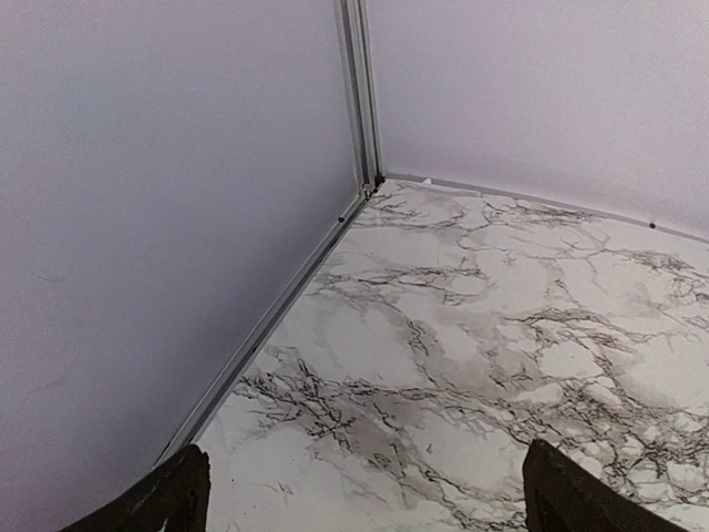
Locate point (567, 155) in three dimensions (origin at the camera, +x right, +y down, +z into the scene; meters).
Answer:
(0.275, -0.157, 0.432)

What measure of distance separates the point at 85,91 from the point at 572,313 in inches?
17.22

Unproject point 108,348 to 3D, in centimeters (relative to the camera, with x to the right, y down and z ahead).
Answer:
(-19.5, 5.8, 23.9)

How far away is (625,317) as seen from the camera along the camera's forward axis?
0.994ft

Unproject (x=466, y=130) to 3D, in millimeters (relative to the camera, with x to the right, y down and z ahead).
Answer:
(145, -197, 477)

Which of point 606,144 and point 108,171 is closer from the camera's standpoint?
point 108,171

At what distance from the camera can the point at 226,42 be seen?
0.913 feet

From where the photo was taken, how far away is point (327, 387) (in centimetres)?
29.7

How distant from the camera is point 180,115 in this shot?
0.854ft

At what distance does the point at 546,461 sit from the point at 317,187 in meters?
0.436

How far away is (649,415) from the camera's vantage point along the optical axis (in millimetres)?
229

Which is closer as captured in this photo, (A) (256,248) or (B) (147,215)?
(B) (147,215)

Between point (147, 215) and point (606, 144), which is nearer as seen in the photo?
point (147, 215)

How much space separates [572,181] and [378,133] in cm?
29.2

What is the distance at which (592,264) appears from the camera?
36.0 centimetres

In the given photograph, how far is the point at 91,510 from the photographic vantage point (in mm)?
214

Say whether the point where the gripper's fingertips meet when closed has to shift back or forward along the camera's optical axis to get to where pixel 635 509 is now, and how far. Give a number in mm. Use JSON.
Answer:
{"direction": "back", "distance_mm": 42}

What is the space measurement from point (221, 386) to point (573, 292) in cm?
35.0

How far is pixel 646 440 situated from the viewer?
0.214m

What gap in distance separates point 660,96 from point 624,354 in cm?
31.6

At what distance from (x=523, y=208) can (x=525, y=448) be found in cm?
31.1

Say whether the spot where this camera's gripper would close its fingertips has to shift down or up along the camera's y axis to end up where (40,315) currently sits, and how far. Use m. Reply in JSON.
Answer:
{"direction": "up", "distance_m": 0.025}

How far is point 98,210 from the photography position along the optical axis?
0.705 ft

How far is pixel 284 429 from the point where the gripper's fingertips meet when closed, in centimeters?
20.1

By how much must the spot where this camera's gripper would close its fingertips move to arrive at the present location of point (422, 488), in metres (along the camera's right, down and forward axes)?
(0.041, 0.095, 0.134)
